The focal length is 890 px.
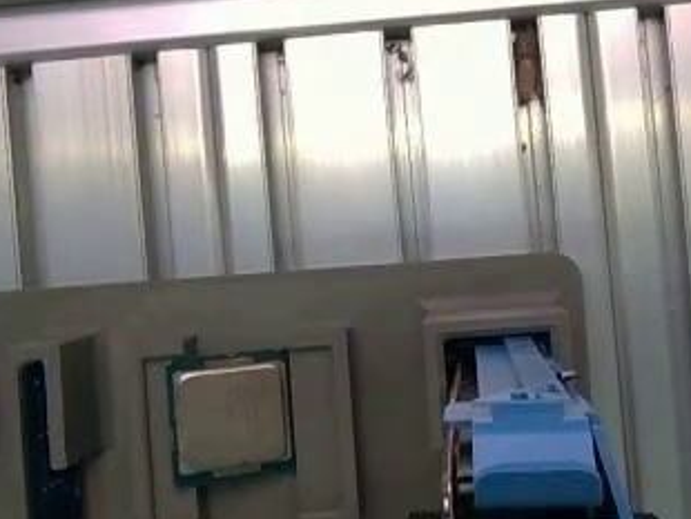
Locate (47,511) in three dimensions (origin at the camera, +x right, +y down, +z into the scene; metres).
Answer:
(-0.083, 0.071, 0.268)

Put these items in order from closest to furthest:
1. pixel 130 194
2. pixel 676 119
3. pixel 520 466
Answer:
pixel 520 466, pixel 676 119, pixel 130 194

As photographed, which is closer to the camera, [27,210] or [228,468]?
[228,468]

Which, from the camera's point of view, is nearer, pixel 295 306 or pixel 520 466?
pixel 520 466

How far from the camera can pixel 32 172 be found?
294 mm

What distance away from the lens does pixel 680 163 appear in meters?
0.265

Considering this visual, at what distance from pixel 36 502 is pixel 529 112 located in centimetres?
18.4

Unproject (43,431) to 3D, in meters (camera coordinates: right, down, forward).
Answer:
(-0.084, 0.048, 0.266)

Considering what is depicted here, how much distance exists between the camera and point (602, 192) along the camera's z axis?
271mm

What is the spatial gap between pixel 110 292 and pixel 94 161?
0.042 metres

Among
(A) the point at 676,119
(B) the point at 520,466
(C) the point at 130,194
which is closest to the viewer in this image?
(B) the point at 520,466

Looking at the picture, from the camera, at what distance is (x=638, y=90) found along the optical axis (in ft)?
0.874

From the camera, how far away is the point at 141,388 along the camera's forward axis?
271 mm

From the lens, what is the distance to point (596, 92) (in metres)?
0.270

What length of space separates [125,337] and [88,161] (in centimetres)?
5.8

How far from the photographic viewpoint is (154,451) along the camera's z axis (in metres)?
0.272

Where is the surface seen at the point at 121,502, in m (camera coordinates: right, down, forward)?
(-0.066, 0.072, 0.280)

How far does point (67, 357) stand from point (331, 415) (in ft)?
0.253

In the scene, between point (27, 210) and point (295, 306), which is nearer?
point (295, 306)

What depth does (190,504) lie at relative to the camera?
0.271 m

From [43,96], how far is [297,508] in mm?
150

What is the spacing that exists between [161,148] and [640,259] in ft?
0.509

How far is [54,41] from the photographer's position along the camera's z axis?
288 mm
